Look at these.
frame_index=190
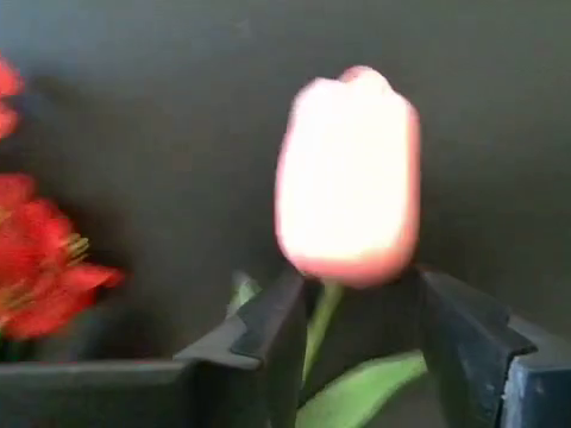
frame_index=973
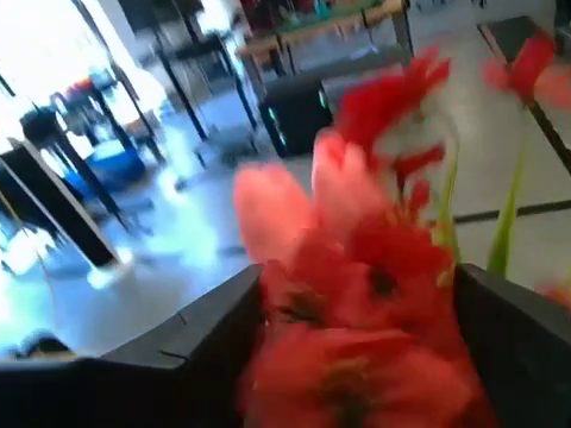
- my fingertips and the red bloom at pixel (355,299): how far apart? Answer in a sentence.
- The red bloom at pixel (355,299) sits 1.8 cm from the gripper's fingertips.
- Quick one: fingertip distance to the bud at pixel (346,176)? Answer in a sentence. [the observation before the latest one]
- The bud at pixel (346,176) lies roughly 3.4 cm from the fingertips.
